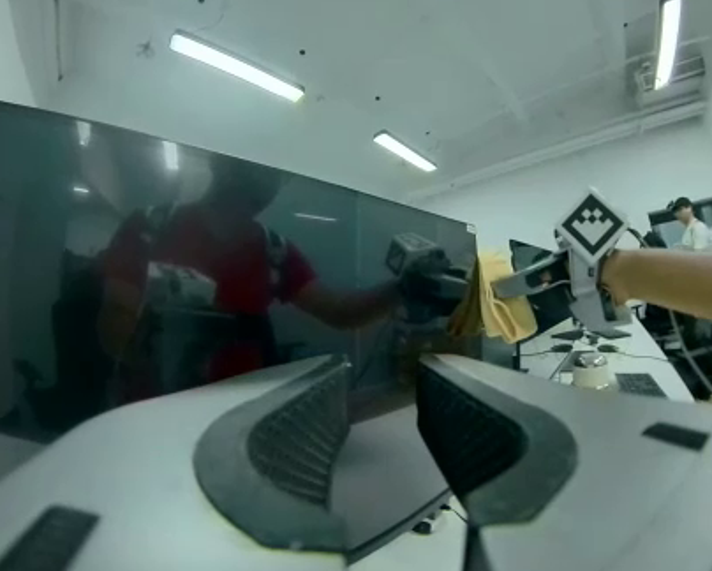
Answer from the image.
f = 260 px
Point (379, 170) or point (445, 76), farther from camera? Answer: point (379, 170)
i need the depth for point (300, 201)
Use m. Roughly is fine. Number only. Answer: 0.2
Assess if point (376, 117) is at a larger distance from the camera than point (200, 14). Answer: yes
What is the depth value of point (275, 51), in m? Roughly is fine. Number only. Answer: 2.0
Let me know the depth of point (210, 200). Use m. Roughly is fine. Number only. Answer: 0.2
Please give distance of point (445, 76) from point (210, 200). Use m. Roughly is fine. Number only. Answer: 3.3
